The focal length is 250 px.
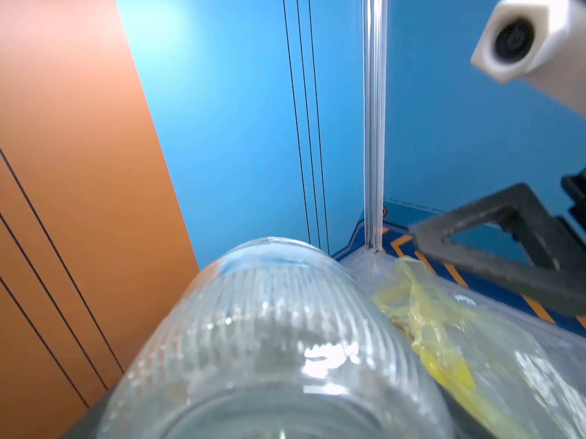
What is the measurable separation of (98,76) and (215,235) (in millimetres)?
327

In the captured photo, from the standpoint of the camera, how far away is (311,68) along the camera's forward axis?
1.933ft

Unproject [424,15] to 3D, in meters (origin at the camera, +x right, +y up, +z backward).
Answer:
(0.298, 0.439, -0.576)

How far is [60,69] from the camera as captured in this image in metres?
0.326

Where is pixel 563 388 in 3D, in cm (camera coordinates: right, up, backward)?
(17.0, -10.0, -16.9)

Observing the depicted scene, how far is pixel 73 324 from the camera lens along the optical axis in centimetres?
41.2

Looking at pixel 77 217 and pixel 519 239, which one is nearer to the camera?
pixel 519 239

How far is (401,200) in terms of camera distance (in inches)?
31.14

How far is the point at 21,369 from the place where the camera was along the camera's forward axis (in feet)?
1.249

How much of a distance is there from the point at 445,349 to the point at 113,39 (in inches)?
21.57

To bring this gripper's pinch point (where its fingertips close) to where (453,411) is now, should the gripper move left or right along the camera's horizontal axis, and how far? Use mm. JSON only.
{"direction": "right", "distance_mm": 46}

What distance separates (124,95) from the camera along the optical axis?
0.379m

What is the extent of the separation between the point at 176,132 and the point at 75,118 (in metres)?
0.146

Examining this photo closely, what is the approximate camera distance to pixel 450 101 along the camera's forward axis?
595 millimetres

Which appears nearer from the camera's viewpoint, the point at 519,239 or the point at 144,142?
the point at 519,239

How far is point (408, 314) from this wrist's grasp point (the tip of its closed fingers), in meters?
0.177

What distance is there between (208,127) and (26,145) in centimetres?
26.9

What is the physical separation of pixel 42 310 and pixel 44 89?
12.76 inches

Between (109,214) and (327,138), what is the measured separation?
53.1 centimetres

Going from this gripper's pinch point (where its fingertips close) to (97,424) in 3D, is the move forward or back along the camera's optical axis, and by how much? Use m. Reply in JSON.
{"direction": "back", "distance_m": 0.039}

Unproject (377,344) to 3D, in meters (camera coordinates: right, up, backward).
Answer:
(0.018, -0.025, -0.055)

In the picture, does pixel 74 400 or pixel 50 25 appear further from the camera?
pixel 74 400

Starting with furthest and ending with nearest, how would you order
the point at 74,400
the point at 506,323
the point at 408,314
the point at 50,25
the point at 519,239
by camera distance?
the point at 74,400 → the point at 50,25 → the point at 408,314 → the point at 506,323 → the point at 519,239

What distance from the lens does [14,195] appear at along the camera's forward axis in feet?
1.073

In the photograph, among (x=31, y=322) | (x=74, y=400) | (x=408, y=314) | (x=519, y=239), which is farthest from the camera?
(x=74, y=400)

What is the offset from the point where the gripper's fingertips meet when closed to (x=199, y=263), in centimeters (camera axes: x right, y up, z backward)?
(-20.4, -4.2, -43.9)

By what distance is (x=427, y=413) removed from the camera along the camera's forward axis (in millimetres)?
68
